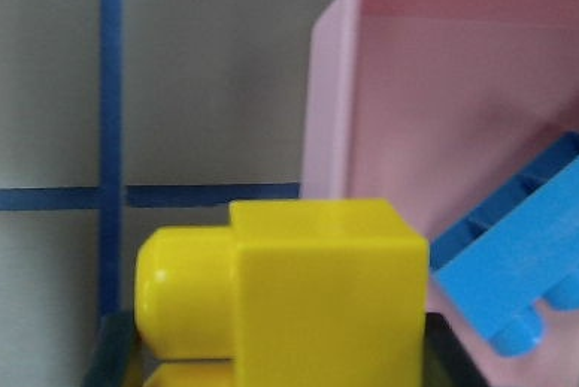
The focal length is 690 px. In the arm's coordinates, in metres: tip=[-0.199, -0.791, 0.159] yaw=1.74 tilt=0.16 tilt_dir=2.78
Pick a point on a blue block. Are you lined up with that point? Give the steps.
Blue block: at (521, 247)
Going straight down, the gripper lands at: (282, 340)
Error right in the image ≈ 0.121 m
Error up in the image ≈ -0.006 m, after correcting for the viewing angle (in raw pixels, the point is above the landing spot)
Image right, in the arm's axes = (cos(yaw), sin(yaw)) = (cos(1.74), sin(1.74)) = (-0.168, 0.986)
Image up, in the arm's axes = (-sin(yaw), cos(yaw)) = (-0.986, -0.168)
Move = error right × image right + error up × image up = 0.121 × (-0.168, 0.986) + (-0.006) × (-0.986, -0.168) = (-0.014, 0.120) m
Target = tip + move = (-0.199, -0.791) + (-0.014, 0.120) = (-0.213, -0.671) m
Length of the move = √((-0.014)² + 0.120²) = 0.121 m
Lined up (within 0.02 m)? 0.121 ≥ 0.02, so no
